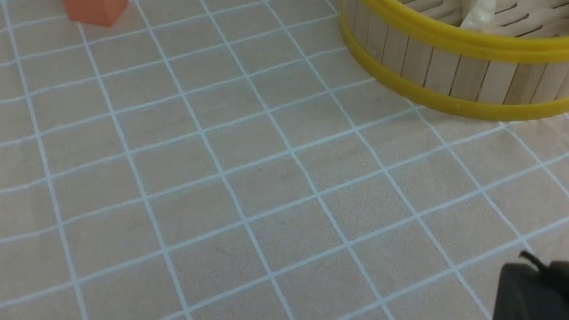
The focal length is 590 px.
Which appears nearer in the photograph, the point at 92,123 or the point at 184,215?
the point at 184,215

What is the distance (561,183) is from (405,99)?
0.381 feet

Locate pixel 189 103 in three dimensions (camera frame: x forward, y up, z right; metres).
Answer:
(0.408, 0.039, -0.065)

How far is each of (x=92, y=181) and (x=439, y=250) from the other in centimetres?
21.1

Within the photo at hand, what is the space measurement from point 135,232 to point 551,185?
10.03 inches

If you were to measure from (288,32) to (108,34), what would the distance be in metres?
0.137

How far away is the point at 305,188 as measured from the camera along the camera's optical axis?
0.361 m

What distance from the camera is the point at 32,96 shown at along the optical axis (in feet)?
1.347

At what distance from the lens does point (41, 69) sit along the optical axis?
0.428 m

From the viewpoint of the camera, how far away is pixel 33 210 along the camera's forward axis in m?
0.351

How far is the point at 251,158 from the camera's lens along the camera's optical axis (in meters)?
0.376

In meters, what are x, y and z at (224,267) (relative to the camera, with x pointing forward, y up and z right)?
(0.326, -0.059, -0.033)

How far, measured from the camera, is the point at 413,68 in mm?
394

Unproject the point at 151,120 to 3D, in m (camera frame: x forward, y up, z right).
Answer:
(0.398, 0.027, -0.089)

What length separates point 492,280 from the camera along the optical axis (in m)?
0.321

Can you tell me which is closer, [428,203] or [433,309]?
[433,309]

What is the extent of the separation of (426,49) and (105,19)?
0.244m

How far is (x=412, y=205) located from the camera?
0.353m

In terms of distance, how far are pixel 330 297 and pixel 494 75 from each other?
0.177 m

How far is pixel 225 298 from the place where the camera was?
31.5 centimetres

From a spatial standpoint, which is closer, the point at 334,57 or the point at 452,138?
the point at 452,138

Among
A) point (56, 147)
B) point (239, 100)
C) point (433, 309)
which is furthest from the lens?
point (239, 100)

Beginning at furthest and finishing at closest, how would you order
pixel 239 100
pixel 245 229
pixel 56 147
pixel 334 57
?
pixel 334 57 → pixel 239 100 → pixel 56 147 → pixel 245 229
